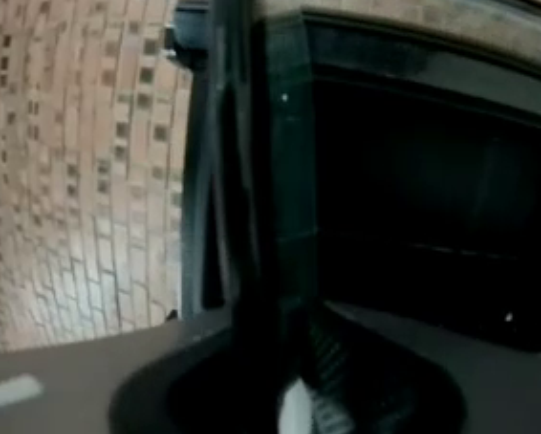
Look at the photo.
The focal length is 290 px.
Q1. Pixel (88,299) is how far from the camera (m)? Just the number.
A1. 0.910

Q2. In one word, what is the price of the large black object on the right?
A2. Unknown

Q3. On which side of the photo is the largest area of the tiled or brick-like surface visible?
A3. The left side.

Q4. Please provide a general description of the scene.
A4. The photo shows a large, dark object with a glossy, panel-like surface, beside a dark upright bar. A beige and brown surface patterned like bricks or tiles appears behind them. Dark shapes that appear to be parts of the gripper are at the bottom, against a grey area.

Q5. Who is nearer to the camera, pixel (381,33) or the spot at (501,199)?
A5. pixel (381,33)

